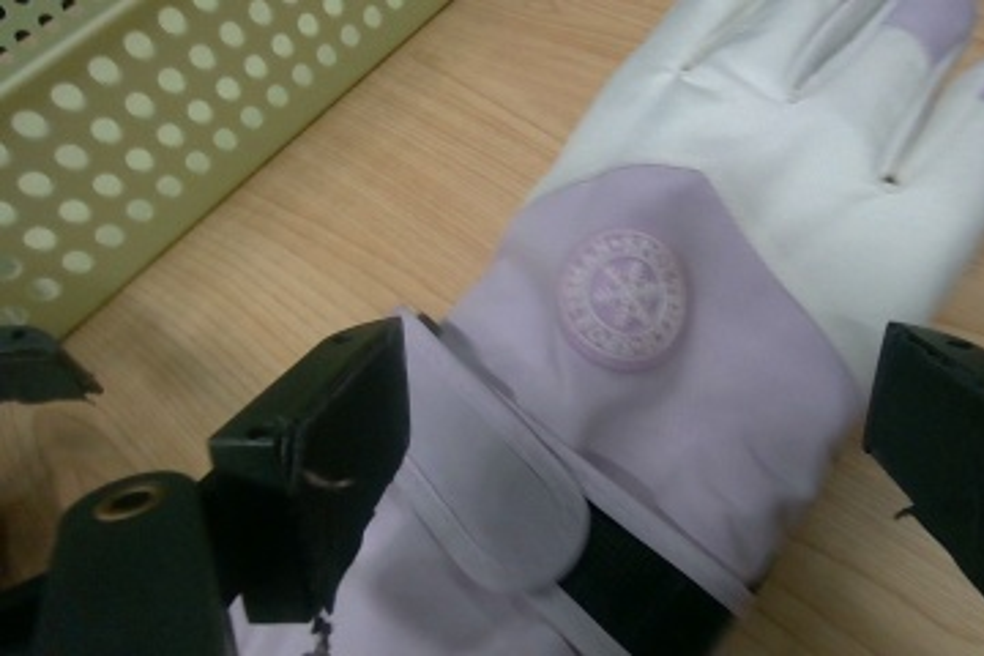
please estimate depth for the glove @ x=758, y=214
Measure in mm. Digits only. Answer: 129
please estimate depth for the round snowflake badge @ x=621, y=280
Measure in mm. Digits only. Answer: 122
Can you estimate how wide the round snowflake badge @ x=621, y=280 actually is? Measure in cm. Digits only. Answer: 2.7
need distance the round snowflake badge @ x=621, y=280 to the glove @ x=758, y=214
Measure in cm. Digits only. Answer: 3.5
